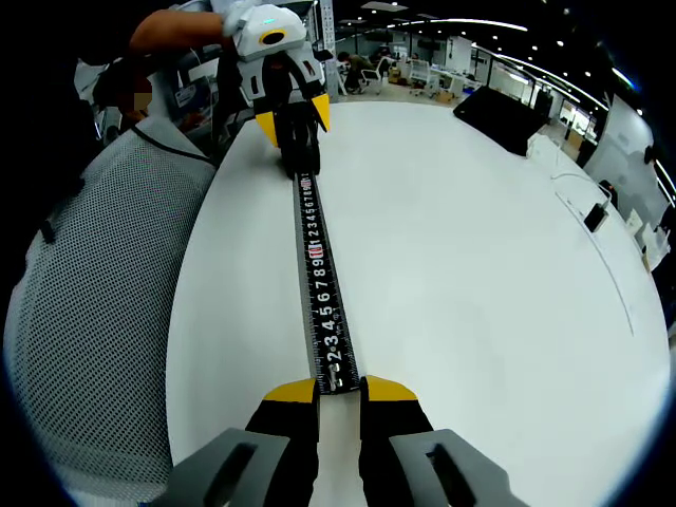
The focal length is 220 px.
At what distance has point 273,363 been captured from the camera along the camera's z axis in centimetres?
13.6

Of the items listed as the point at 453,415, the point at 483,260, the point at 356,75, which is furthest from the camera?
the point at 356,75

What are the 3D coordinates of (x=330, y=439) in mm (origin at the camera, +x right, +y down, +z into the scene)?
(-6, 105, 106)

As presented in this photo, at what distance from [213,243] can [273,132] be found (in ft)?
0.495

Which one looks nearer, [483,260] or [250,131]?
[483,260]

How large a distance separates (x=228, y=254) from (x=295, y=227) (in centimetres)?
6.9

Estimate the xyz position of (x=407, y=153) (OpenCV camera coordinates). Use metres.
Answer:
(0.097, -0.164, 0.282)

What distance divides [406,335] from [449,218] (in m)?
0.132

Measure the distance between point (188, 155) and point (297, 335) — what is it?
0.993 ft

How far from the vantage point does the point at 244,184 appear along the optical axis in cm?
26.1

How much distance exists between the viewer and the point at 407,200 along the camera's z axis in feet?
0.726

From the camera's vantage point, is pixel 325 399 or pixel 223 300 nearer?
pixel 325 399

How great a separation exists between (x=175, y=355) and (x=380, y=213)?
227mm

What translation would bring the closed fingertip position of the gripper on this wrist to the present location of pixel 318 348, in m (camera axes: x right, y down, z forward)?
(-0.017, -0.014, 0.002)

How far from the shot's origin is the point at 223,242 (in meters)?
0.202

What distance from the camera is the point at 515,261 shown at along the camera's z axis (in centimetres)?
17.2

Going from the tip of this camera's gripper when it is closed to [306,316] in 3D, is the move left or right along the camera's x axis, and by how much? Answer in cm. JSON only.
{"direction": "left", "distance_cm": 2.8}

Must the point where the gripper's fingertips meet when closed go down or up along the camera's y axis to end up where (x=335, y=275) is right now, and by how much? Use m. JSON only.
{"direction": "up", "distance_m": 0.056}

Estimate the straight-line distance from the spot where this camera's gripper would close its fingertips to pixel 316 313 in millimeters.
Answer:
42

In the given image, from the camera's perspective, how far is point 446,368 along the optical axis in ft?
0.420

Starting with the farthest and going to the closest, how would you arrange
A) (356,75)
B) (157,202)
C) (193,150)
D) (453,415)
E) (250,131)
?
(356,75) > (250,131) > (193,150) > (157,202) > (453,415)

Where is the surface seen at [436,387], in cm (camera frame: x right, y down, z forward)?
(6.3, 7.8, 12.1)

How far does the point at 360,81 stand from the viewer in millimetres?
2835

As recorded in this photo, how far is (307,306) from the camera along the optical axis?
15.7 cm

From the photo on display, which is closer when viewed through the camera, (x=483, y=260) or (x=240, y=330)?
(x=240, y=330)

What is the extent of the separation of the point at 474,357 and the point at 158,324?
0.277 m

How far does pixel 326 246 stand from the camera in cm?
18.0
